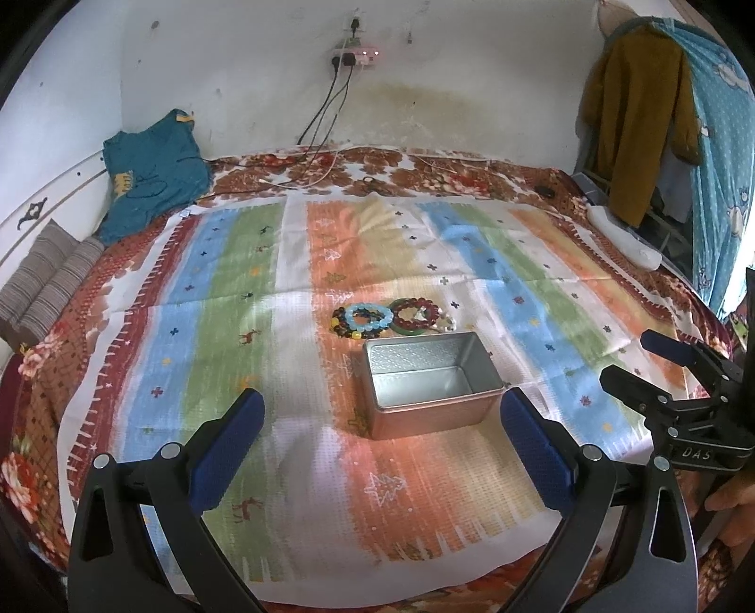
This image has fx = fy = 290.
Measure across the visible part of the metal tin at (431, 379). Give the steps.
Physical size ≈ 11.3 cm
Endpoints: (425, 335), (438, 432)
Size in pixels = √((438 - 425)² + (432 - 335)²) = 98 px
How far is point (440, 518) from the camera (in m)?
0.220
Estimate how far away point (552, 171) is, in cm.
105.4
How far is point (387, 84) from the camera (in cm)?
83.9
